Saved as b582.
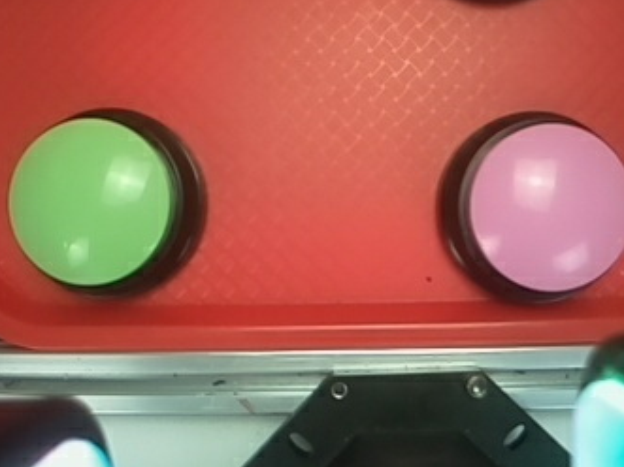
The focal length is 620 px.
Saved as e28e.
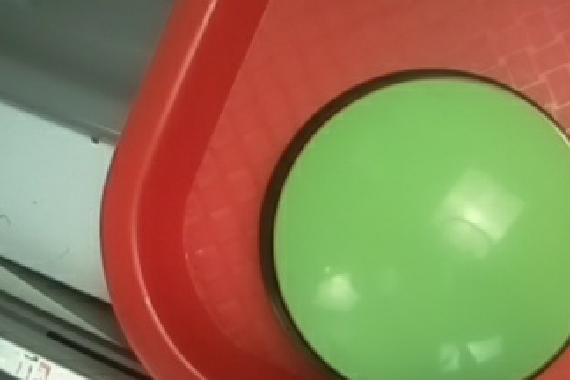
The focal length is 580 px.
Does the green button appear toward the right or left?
right

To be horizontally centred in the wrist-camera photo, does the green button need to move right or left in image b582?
right

